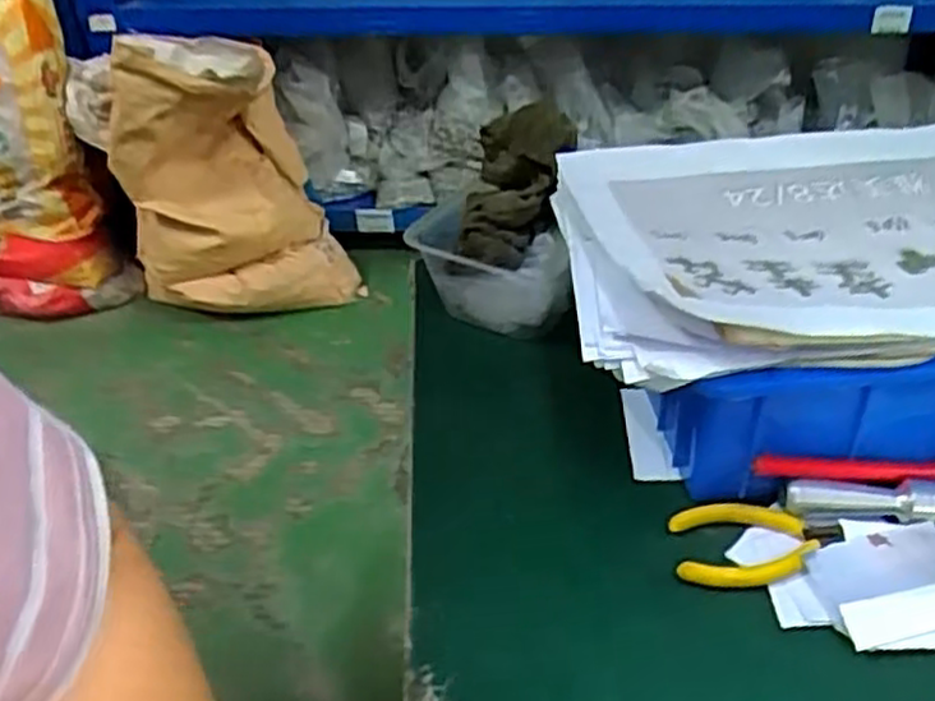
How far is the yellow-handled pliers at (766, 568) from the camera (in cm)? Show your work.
Opposite edges: (668, 530), (836, 530)
True size across the line of sight ≈ 7.9 cm
Size in the image = 836 - 668 = 168 px
Focal length ≈ 890 px
Depth = focal length × true size / size in the image = 890 × 7.9 / 168 = 41.9 cm
